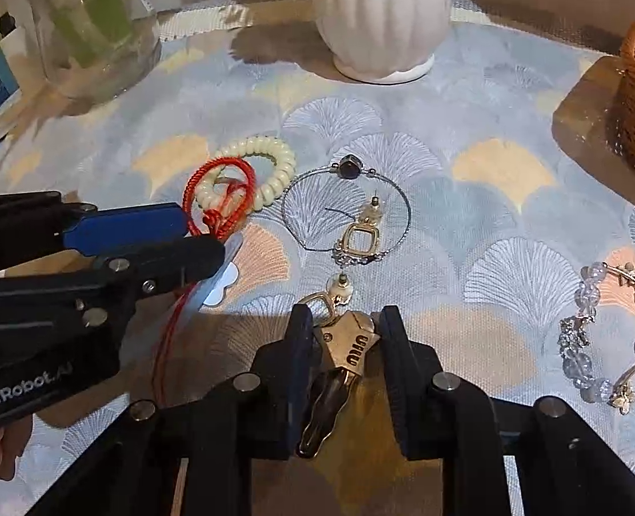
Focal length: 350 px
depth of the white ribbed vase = 15.4 centimeters
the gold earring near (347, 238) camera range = 15.2 centimeters
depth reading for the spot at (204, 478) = 5.4 centimeters
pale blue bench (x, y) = no pale blue bench visible
